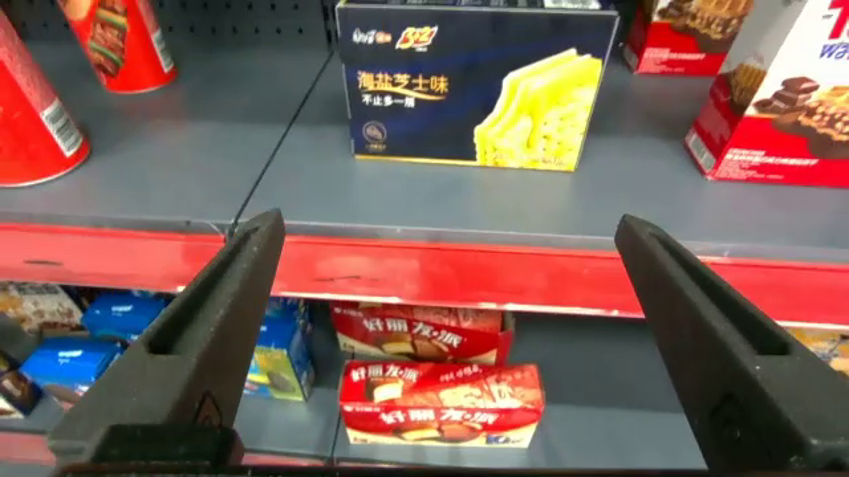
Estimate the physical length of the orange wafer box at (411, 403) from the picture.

approximately 238 mm

